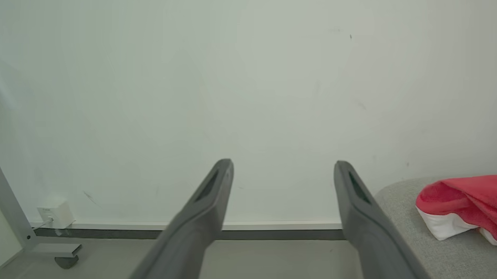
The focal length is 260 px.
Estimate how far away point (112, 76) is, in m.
0.698
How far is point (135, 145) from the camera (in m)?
0.773
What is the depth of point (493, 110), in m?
0.612
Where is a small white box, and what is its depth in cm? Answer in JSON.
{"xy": [57, 211], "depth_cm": 86.0}
